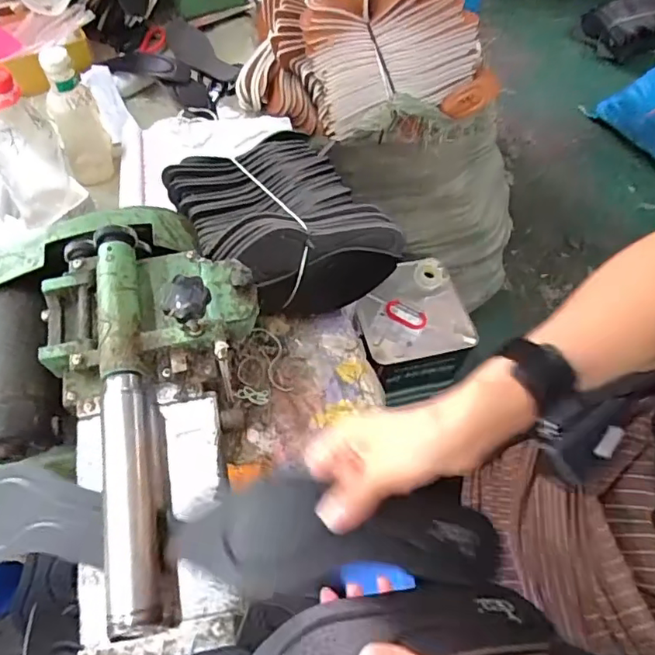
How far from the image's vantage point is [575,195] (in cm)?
176.5

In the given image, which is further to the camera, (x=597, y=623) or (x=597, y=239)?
(x=597, y=239)

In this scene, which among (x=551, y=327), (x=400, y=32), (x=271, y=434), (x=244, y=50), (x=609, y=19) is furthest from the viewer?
(x=609, y=19)

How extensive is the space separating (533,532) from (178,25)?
3.587ft

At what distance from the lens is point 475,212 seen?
1203mm

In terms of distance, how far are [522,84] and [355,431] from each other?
183.4 cm

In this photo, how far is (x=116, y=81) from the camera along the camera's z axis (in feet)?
3.069

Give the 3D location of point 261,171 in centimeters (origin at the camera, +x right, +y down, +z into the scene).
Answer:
(-10.2, -23.7, 79.3)

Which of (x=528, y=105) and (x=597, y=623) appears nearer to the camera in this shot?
(x=597, y=623)

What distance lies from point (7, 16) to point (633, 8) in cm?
213.4

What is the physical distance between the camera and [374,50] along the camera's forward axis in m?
0.836

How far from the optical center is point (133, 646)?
15.44 inches

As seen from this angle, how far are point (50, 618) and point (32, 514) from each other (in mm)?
247

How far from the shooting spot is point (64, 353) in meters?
0.457

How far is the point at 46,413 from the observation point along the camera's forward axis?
1.665ft

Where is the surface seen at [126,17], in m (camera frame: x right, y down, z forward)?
(-0.408, -0.632, 1.010)

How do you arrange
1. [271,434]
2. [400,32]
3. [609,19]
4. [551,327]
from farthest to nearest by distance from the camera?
[609,19]
[400,32]
[271,434]
[551,327]

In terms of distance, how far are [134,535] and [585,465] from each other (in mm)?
309

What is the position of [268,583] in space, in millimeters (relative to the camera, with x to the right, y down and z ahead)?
(-42, 172, 384)

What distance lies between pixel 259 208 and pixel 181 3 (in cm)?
61.8

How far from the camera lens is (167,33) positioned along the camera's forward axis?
1.042 m

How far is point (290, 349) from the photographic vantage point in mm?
737

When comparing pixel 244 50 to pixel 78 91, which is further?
pixel 244 50
